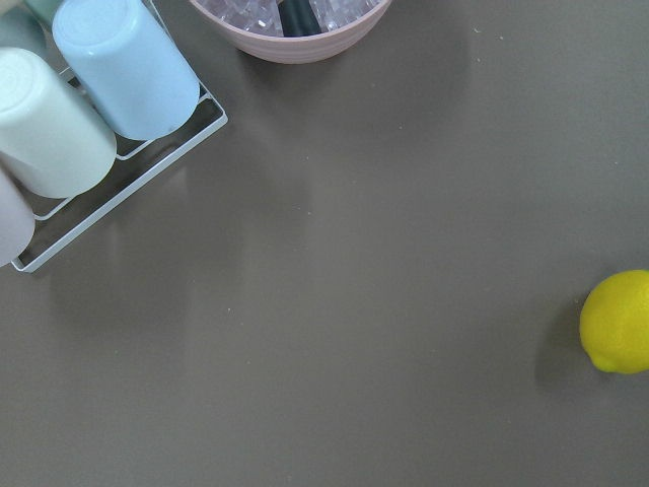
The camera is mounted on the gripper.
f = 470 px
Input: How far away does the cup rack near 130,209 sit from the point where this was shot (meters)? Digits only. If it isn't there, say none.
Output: 0.422
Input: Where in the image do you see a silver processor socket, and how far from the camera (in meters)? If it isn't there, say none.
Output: none
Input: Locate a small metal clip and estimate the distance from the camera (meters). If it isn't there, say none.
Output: none
